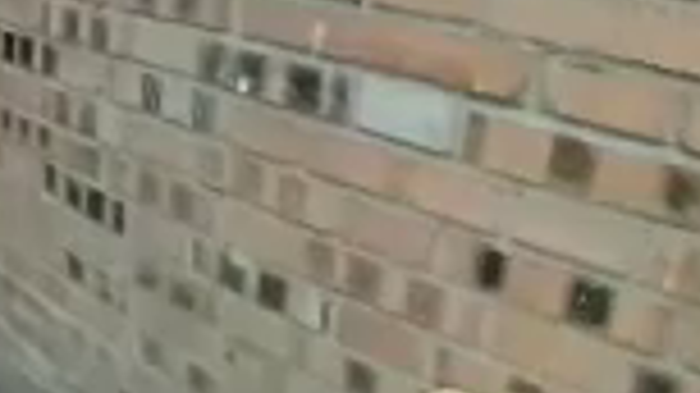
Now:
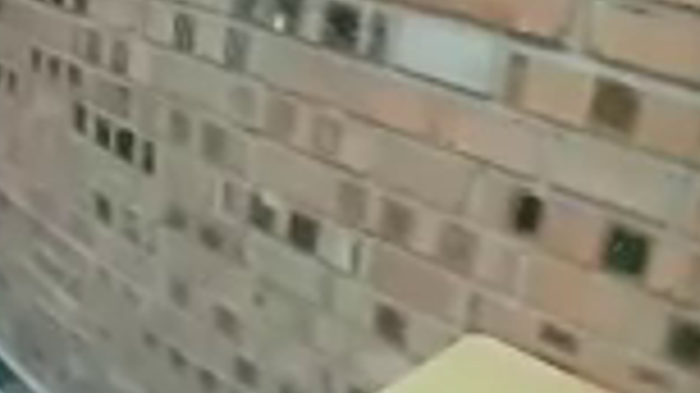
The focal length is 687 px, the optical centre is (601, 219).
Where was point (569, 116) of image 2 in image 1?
[528, 172]
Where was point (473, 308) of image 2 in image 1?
[442, 363]
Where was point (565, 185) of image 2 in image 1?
[526, 239]
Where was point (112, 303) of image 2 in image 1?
[86, 363]
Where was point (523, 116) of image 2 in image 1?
[484, 173]
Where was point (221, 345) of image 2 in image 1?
out of view
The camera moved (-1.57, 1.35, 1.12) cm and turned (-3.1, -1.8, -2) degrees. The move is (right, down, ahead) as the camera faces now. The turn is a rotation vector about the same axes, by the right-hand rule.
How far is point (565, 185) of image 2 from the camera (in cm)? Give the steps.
In image 1: (526, 239)
Lens distortion: small
With the camera's turn undone = (526, 239) rotated by (3.1, 1.8, 2) degrees = (548, 200)
Disparity in x = 548 − 565 = -17 px
Pixels from centre = 548 − 601 = -53 px
Depth = (focal length × move right − pixels from centre × move ahead) / disparity = (687 × (-1.57) − (-53) × 1.12) / (-17) = (-1078.59 − (-59.36)) / (-17) = -1019.23 / (-17) = 60.0 cm
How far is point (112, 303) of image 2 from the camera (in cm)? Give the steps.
In image 1: (86, 363)
Lens distortion: too large to triangulate
Depth ≈ 95.7 cm
